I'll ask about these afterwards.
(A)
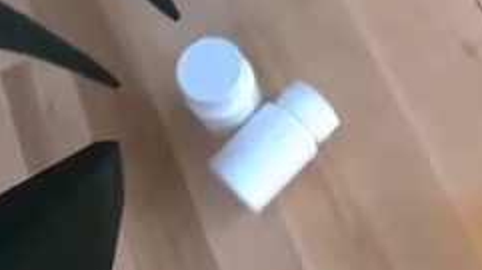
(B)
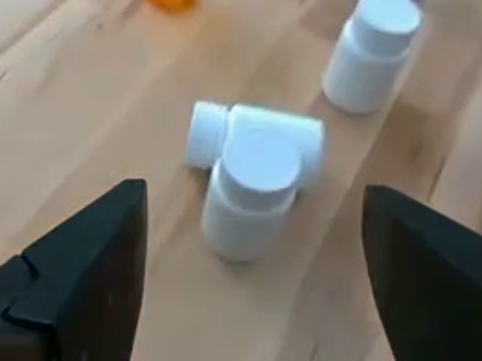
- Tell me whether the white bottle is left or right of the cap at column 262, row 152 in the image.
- Right.
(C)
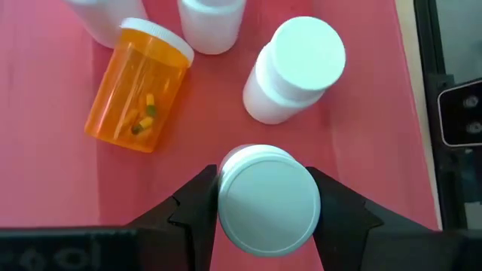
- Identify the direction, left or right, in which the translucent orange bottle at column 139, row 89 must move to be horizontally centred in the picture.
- Right.
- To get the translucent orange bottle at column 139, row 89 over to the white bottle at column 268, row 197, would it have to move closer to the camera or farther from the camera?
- Closer.
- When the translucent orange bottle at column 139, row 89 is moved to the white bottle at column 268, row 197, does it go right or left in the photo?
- Right.
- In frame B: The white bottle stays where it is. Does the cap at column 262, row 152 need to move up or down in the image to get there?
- Up.
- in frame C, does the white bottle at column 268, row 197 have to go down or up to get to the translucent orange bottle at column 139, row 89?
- Up.
